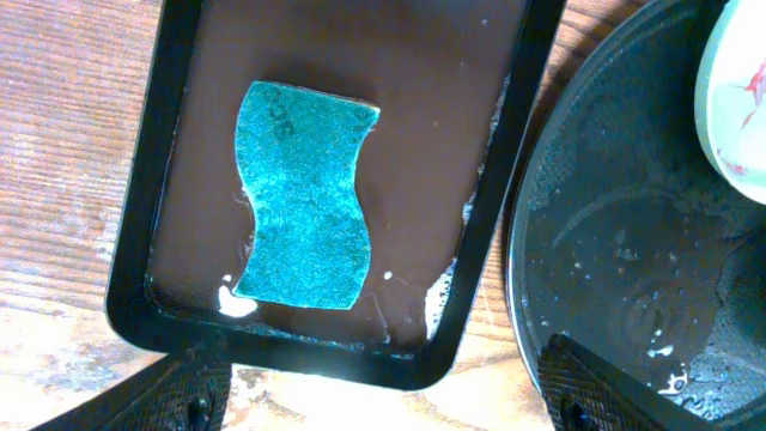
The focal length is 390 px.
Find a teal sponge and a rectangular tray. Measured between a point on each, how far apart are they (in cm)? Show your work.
Teal sponge: pixel (305, 198), depth ≈ 21.4 cm
Rectangular tray: pixel (144, 240), depth ≈ 20.8 cm
Difference in the image plane ≈ 8.9 cm
Depth difference = 21.4 - 20.8 = 0.6 cm
Total distance = √(difference in the image plane² + depth difference²) = √(8.9² + 0.6²) = 8.9 cm
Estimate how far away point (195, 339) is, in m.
0.218
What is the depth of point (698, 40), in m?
0.251
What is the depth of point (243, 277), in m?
0.219
